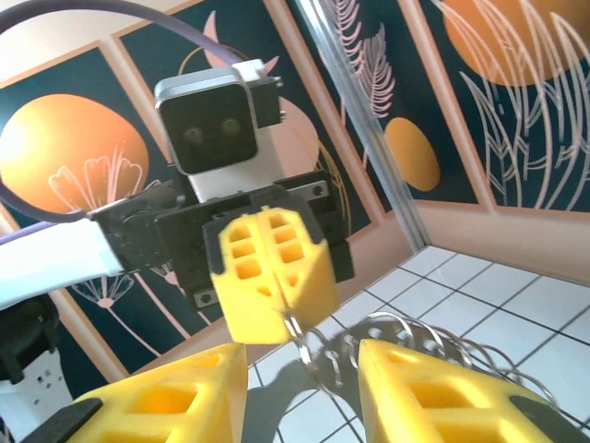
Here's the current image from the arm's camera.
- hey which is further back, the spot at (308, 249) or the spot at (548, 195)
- the spot at (548, 195)
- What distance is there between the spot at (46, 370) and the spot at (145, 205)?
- about 27.1 centimetres
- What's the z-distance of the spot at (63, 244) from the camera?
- about 31.0 centimetres
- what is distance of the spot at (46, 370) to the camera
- about 40.6 centimetres
